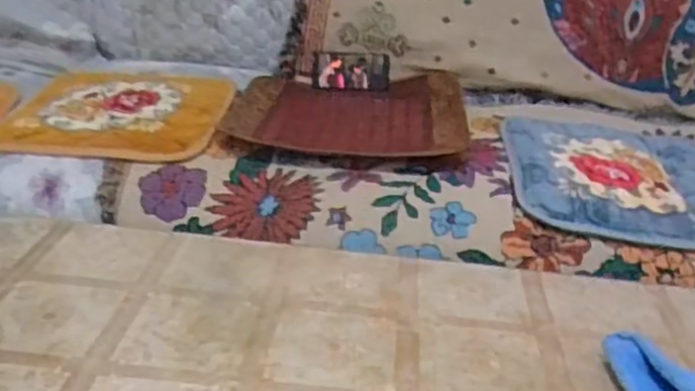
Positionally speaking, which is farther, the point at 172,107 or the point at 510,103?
the point at 510,103

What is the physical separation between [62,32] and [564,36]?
1.019 m

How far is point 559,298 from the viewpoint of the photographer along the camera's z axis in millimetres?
640

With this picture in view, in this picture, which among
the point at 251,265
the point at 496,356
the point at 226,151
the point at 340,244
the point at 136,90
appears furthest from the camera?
the point at 136,90

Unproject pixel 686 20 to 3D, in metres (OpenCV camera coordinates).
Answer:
(0.644, -0.333, 1.299)

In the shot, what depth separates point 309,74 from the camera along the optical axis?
55.95 inches

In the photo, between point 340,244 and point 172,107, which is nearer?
point 340,244

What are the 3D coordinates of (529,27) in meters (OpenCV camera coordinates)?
(0.353, -0.327, 1.331)

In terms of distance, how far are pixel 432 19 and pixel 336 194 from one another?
49.4 cm

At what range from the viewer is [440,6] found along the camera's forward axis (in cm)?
134.6

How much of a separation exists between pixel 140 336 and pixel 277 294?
0.408 feet

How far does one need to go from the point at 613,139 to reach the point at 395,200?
463 mm

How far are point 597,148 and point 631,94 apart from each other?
0.237 meters

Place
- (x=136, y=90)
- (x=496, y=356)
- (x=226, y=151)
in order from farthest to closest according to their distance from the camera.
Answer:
1. (x=136, y=90)
2. (x=226, y=151)
3. (x=496, y=356)

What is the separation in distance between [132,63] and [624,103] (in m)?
1.018

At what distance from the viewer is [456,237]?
3.334 feet

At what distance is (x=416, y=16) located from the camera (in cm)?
135.7

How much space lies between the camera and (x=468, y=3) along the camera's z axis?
1.336 m

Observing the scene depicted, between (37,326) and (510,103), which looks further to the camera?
(510,103)

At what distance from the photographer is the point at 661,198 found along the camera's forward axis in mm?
1052

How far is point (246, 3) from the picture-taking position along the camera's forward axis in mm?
1392

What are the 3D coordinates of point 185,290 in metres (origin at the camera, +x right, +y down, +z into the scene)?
(-0.145, 0.085, 0.615)

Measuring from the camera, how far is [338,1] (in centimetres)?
137.4
